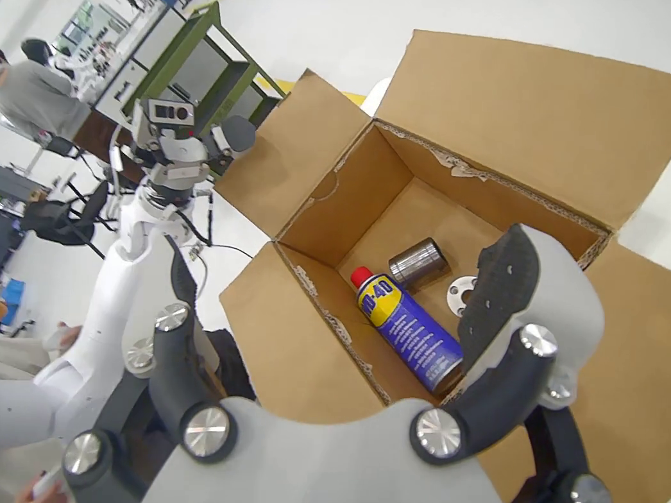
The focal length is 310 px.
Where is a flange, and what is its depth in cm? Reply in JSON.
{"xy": [460, 289], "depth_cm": 40.3}
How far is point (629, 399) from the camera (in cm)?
18.0
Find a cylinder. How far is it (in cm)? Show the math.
Pixel: (419, 268)
Endpoints: (395, 280), (442, 251)
Size in the image = √((442 − 395)² + (280 − 251)²) = 55 px
Real size ≈ 7.8 cm
Depth = focal length × real size ÷ size in the image = 310 × 7.8 ÷ 55 = 44.0 cm
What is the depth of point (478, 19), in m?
1.508
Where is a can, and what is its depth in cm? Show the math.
Pixel: (409, 334)
Endpoints: (389, 343), (425, 310)
Size in the image = √((425 − 389)² + (343 − 310)²) = 49 px
Real size ≈ 6.3 cm
Depth = focal length × real size ÷ size in the image = 310 × 6.3 ÷ 49 = 39.9 cm
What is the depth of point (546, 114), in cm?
26.6
